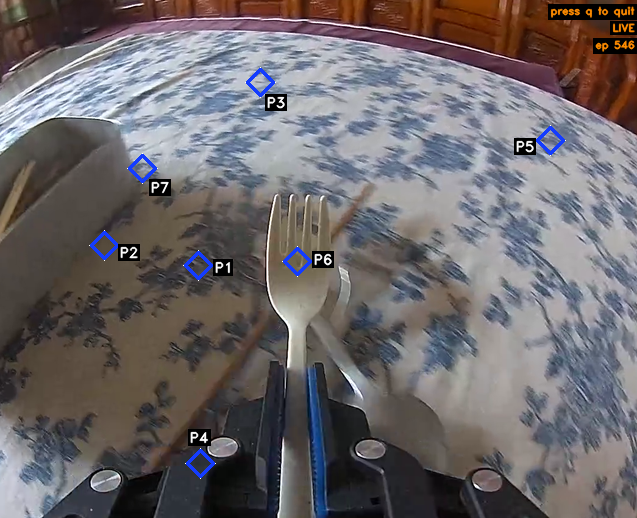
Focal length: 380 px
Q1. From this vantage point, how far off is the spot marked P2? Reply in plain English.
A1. In this image, the depth of the spot marked P2 is roughly 8.7 inches.

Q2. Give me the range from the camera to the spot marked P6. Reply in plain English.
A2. The depth at the spot marked P6 is 5.9 inches.

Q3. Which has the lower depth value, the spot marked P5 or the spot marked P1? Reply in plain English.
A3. Of the spot marked P1 and the spot marked P5, the one nearer the lens is the spot marked P1.

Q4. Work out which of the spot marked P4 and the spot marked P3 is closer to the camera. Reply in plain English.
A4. Comparing how far the spot marked P4 and the spot marked P3 are from the camera, the nearer is the spot marked P4.

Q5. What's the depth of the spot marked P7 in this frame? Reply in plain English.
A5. From the viewpoint of this photo, the spot marked P7 is 11.0 inches away.

